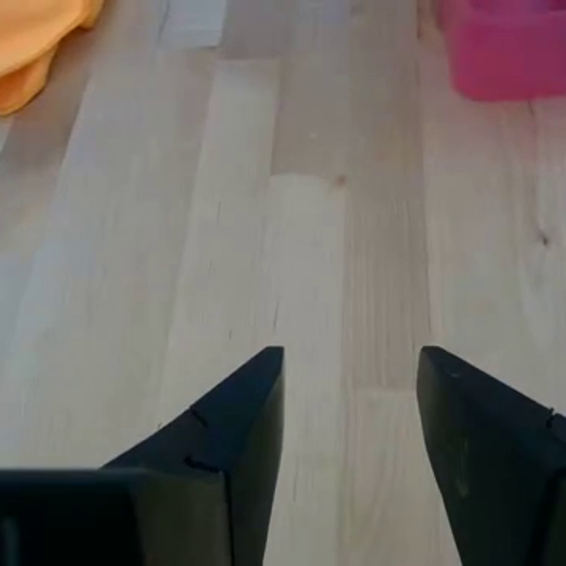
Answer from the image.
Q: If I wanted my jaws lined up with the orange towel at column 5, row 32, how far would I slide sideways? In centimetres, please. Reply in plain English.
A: For the fingers to line up with the orange towel at column 5, row 32, the hand should shift 22.2cm left.
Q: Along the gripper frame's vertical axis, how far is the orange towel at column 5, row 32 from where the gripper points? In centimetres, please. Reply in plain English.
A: The up/down offset of the orange towel at column 5, row 32 from the tool axis, in gripper coordinates, is 10.5cm up.
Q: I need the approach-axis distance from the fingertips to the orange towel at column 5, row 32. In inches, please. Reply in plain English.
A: Moving straight along its axis, the tool tip reaches the level of the orange towel at column 5, row 32 after 11.9in.
